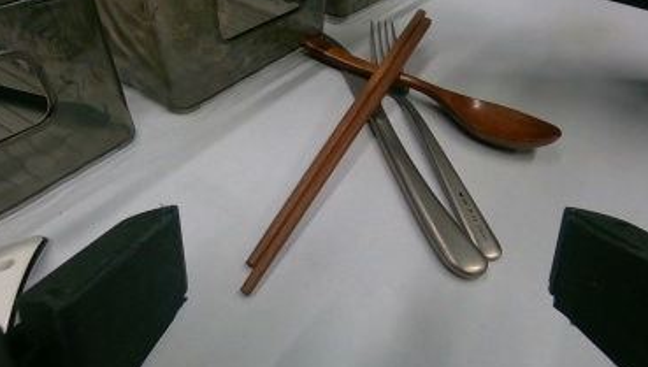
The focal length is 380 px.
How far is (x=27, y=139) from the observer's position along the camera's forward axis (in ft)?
0.518

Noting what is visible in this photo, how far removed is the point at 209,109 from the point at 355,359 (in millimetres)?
163

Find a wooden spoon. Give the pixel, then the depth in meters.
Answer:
(489, 120), 0.226 meters

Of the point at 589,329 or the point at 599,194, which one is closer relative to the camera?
the point at 589,329

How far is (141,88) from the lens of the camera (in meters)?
0.228

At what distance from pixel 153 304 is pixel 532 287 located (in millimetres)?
155

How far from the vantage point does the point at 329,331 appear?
14.2 centimetres

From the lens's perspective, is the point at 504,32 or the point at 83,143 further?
the point at 504,32

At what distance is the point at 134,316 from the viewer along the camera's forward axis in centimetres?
6.6

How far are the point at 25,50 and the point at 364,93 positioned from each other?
159 mm

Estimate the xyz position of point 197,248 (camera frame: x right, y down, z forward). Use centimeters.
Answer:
(-5.4, 2.8, 16.3)

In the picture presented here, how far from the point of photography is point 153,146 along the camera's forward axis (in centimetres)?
20.3

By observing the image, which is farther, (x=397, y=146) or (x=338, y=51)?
(x=338, y=51)

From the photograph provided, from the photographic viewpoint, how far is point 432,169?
0.207 m

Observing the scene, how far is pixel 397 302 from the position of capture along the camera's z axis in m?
0.153

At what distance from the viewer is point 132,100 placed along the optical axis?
0.746ft

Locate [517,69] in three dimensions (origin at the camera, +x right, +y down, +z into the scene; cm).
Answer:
(15.4, -9.1, 30.2)

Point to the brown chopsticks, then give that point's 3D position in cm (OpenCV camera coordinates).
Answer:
[339,143], at (0.9, -2.1, 20.3)

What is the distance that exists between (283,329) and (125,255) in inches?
3.54
